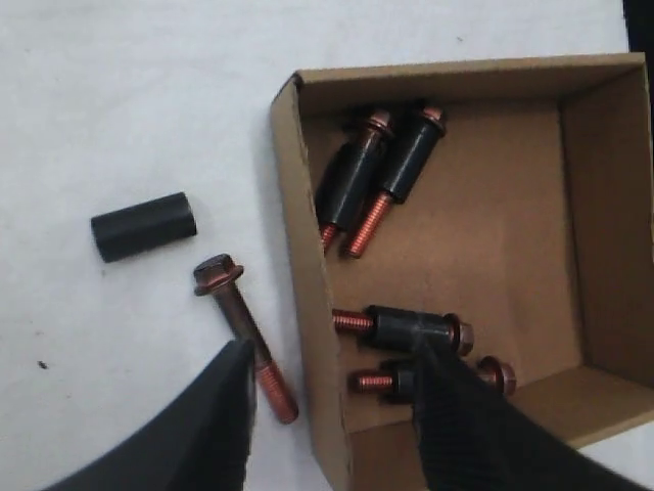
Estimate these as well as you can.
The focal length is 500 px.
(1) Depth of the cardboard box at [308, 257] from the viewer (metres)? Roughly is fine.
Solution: 0.17 m.
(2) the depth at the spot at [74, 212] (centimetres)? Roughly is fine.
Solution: 18 cm.
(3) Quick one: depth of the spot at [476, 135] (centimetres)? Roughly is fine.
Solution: 23 cm.
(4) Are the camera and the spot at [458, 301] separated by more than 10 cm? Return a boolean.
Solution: True
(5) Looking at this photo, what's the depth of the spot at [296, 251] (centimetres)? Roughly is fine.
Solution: 19 cm.
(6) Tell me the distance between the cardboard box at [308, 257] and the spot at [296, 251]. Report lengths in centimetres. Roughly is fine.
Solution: 2 cm.
